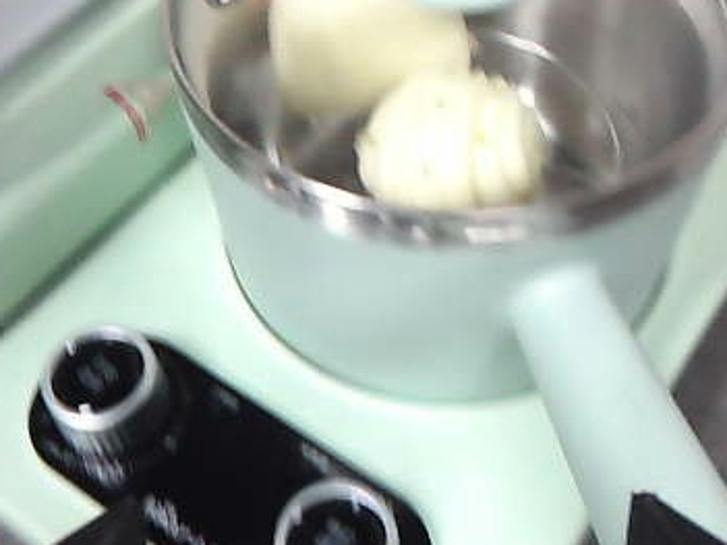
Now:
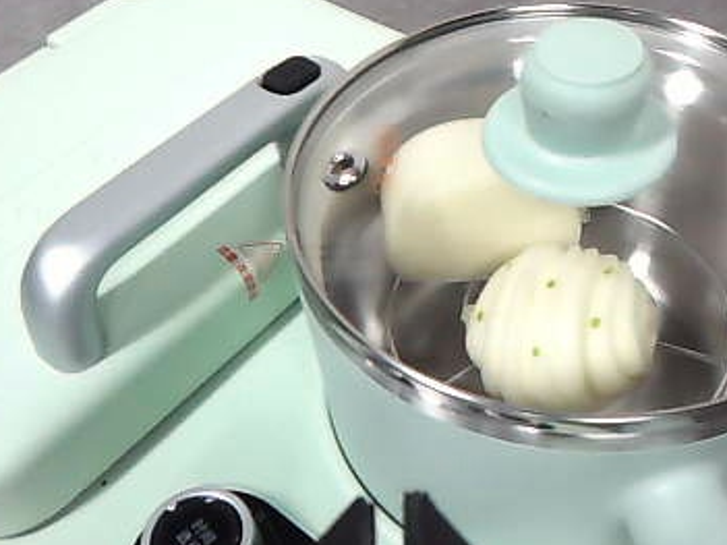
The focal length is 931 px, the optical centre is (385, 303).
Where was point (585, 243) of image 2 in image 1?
[473, 71]
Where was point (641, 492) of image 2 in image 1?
[526, 294]
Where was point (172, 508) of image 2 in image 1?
[71, 345]
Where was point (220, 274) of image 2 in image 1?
[106, 114]
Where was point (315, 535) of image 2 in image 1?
[218, 371]
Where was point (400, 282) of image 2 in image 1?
[298, 119]
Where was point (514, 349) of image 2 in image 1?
[405, 168]
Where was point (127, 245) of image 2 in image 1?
[2, 78]
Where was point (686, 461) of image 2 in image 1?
[568, 259]
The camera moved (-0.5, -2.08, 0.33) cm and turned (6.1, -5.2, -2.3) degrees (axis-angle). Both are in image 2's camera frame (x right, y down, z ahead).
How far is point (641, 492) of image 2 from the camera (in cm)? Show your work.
Same point in image 1: (526, 294)
Lens distortion: small
With the camera's turn undone = (526, 294) rotated by (-6.1, 5.2, 2.3) degrees = (613, 402)
Shift in y = 402 - 492 = -90 px
Pixels from centre = 402 - 303 = 99 px
Depth = (focal length × move down - pixels from centre × move ahead) / shift = (931 × (-2.08) - 99 × 0.33) / (-90) = (-1936.48 - 32.67) / (-90) = -1969.15 / (-90) = 21.9 cm
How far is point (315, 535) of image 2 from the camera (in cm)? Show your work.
Same point in image 1: (218, 371)
Lens distortion: small
With the camera's turn undone = (218, 371) rotated by (-6.1, 5.2, 2.3) degrees = (298, 465)
Shift in y = 465 - 535 = -70 px
Pixels from centre = 465 - 303 = 162 px
Depth = (focal length × move down - pixels from centre × move ahead) / shift = (931 × (-2.08) - 162 × 0.33) / (-70) = (-1936.48 - 53.46) / (-70) = -1989.94 / (-70) = 28.4 cm
